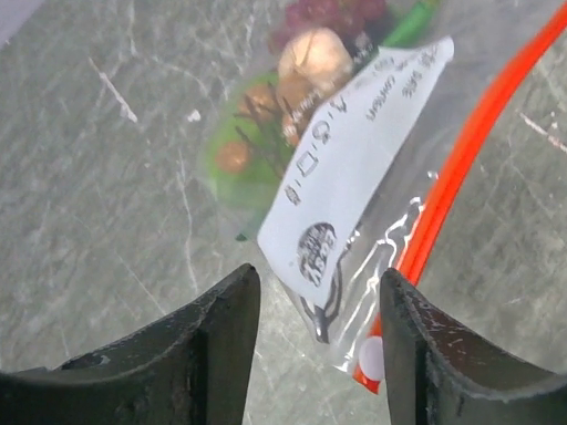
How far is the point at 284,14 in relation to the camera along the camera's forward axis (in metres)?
0.435

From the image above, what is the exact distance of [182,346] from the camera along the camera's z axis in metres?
0.086

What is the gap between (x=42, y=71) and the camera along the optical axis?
0.546m

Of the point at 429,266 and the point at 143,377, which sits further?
the point at 429,266

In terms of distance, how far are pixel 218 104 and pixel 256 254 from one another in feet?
0.476

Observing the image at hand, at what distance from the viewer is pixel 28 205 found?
0.507 meters

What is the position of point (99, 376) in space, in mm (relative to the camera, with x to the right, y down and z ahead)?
(-24, 22, 66)

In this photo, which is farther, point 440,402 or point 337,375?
point 337,375

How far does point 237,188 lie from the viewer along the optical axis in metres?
0.414

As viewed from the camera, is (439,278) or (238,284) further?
(439,278)

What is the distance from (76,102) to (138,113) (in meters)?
0.083

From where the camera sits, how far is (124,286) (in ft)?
1.433

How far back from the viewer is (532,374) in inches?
2.70

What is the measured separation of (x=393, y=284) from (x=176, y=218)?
0.336m

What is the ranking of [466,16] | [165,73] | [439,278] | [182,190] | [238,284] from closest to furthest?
[238,284], [439,278], [466,16], [182,190], [165,73]

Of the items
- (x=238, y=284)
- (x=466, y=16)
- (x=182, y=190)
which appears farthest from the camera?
(x=182, y=190)

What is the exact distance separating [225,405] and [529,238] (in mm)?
273

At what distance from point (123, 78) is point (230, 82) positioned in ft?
0.408

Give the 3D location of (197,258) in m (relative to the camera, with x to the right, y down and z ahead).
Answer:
(-0.071, 0.039, 0.414)

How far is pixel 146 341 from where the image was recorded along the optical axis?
0.296ft

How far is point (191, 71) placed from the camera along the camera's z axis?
464 millimetres

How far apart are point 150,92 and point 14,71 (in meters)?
0.193

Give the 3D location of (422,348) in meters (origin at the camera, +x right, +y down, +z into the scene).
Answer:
(0.024, 0.024, 0.081)
